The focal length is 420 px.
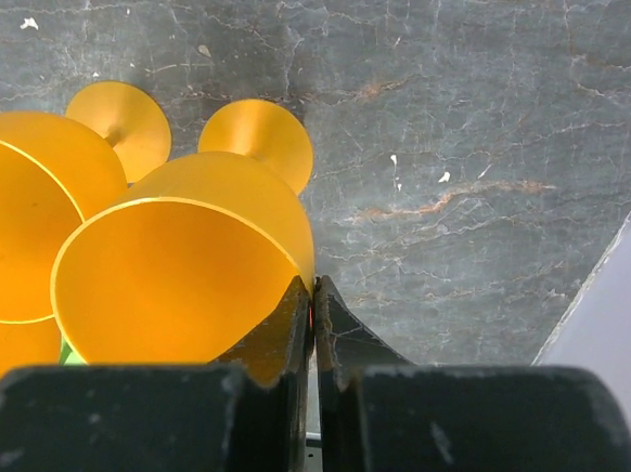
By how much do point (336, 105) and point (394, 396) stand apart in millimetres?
304

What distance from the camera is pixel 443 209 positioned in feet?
1.192

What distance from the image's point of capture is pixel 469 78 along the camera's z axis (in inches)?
12.40

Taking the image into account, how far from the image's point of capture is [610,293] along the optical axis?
16.42 inches

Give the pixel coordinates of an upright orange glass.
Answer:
[177, 273]

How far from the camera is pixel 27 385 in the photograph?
0.034 m

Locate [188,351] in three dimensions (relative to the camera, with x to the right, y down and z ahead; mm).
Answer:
(-53, 48, 175)

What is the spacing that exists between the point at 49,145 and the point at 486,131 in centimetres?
29.7

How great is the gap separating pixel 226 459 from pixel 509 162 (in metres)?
0.366

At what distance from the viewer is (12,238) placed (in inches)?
8.35

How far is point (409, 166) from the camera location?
0.343 meters

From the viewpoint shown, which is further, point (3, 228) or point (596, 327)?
point (596, 327)

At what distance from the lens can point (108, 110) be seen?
0.988ft

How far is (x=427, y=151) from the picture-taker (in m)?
0.338

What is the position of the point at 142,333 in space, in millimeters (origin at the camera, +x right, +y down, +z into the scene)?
(-69, 39, 168)

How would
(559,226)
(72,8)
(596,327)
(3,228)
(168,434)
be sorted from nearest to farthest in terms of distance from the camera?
1. (168,434)
2. (3,228)
3. (72,8)
4. (559,226)
5. (596,327)

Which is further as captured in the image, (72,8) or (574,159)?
(574,159)

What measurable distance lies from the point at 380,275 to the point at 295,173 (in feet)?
0.429
